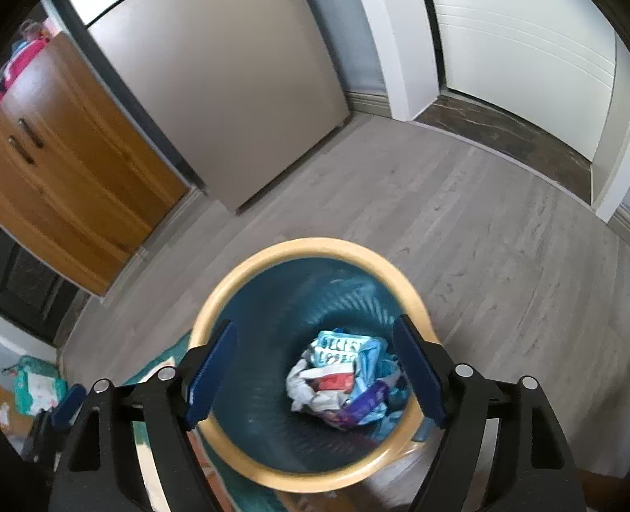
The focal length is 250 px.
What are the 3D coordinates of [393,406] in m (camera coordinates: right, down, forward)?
(0.122, 0.236, 0.331)

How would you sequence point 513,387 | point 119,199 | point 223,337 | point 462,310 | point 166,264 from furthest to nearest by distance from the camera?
point 166,264 → point 119,199 → point 462,310 → point 223,337 → point 513,387

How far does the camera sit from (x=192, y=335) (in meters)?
0.261

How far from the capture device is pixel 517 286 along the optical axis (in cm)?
38.6

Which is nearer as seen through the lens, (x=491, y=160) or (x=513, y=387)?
(x=513, y=387)

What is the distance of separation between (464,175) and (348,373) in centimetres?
56.8

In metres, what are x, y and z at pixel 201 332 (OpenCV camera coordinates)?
(-0.132, 0.088, 0.262)

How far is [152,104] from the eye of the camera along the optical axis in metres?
0.414

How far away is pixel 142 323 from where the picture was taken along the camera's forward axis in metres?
0.700

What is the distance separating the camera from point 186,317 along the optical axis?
638 mm

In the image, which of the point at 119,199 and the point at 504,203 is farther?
the point at 119,199

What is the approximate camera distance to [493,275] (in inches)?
16.47

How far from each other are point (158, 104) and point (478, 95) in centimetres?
110.1

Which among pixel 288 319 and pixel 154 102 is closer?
pixel 288 319

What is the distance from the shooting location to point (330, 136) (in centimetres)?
83.9

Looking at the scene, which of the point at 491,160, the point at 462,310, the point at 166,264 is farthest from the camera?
the point at 166,264

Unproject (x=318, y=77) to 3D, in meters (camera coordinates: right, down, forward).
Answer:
(0.009, -0.565, 0.654)

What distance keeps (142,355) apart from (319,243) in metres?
0.747

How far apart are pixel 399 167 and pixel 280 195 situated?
36.4cm

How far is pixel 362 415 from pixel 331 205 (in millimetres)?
509

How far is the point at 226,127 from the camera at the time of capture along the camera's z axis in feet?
1.884

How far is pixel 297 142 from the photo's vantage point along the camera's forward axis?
2.450 ft

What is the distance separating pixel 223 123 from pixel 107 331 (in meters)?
0.949
